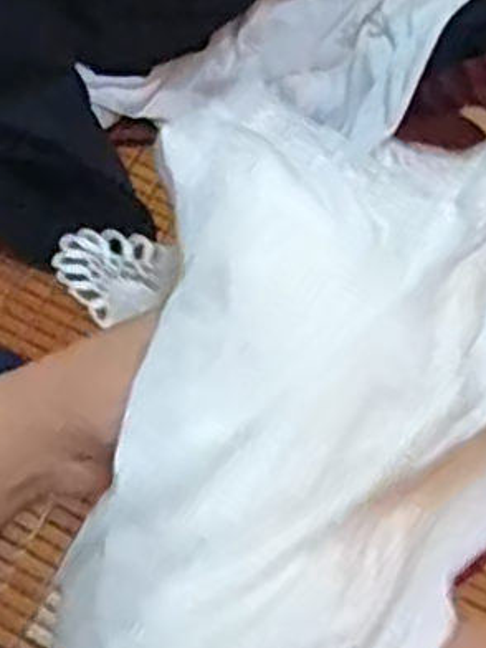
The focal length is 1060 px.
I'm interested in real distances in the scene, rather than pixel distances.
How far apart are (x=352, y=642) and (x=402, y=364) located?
9.4cm

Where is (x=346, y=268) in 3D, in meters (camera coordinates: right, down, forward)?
(0.035, -0.019, 0.365)

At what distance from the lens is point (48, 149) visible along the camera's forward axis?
0.935m

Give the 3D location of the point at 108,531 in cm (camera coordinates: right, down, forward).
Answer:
(-4.5, 6.8, 35.6)

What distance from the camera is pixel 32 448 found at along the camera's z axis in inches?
16.13

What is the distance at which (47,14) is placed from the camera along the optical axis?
3.058ft

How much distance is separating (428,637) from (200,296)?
0.506 ft

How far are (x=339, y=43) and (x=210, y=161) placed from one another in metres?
0.639

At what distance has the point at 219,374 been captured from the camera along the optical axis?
13.82 inches

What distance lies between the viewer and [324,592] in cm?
36.4

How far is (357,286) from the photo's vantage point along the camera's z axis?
0.367m

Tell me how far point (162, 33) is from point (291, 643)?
69.3 cm

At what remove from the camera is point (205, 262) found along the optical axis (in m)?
0.363

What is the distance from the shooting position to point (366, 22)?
3.171 feet

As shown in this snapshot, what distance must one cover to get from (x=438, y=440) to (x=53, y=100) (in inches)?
25.36

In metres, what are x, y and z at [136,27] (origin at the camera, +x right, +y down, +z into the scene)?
(-0.097, -0.270, 0.936)

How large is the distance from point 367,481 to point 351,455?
1.2 cm

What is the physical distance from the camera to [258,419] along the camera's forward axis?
1.156 feet
